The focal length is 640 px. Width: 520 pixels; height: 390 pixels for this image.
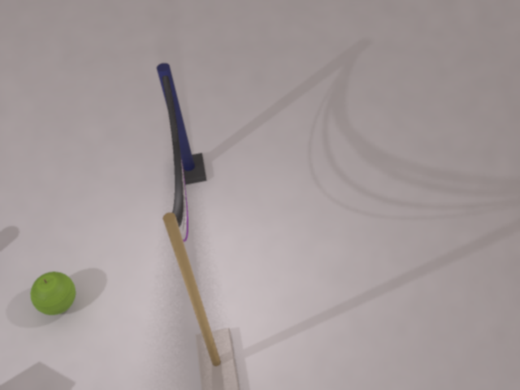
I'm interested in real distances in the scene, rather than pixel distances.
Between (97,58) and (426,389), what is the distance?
1.072 metres

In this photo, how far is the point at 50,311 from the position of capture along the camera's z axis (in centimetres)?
106.7

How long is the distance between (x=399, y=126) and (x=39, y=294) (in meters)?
0.763

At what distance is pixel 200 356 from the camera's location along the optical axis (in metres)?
1.015

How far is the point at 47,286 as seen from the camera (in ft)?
3.482

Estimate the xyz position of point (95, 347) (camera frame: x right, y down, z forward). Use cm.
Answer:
(-27.2, 25.1, 105.8)

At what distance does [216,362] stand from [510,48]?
97.1 centimetres

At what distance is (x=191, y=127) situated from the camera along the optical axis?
1.369 metres

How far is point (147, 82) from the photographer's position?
1.476 metres

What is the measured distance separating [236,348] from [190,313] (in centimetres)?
10.5

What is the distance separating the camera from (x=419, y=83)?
4.569 ft

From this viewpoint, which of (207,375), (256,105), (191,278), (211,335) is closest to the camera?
(191,278)

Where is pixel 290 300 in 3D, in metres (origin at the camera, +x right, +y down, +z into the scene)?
(0.051, 0.178, 1.081)

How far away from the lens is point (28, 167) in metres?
1.336

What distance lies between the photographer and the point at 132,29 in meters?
1.612

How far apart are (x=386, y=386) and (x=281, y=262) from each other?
10.98 inches

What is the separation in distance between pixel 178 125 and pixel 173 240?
0.471 metres

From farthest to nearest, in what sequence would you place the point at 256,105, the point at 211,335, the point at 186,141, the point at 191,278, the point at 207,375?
the point at 256,105, the point at 186,141, the point at 207,375, the point at 211,335, the point at 191,278

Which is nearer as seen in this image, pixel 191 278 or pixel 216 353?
pixel 191 278

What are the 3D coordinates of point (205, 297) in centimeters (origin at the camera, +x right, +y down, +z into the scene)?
(-9.3, 17.6, 109.9)

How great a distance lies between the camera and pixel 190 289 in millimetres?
824

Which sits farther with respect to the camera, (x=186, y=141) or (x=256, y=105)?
(x=256, y=105)

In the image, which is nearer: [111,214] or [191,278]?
[191,278]
